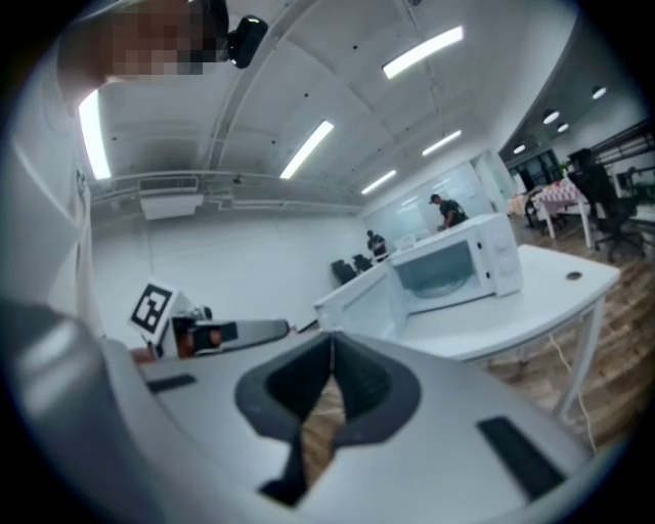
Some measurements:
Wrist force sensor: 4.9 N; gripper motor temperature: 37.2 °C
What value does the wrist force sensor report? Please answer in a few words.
4.9 N
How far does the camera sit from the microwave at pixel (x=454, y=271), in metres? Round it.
0.6 m
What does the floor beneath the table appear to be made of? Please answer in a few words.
Wood or wood-look planks
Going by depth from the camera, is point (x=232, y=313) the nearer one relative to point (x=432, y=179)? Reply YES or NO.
YES
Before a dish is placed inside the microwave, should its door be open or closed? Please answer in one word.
Open
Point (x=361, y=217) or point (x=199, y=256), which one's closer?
Point (x=199, y=256)
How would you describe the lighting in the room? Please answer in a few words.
Bright, from overhead lights
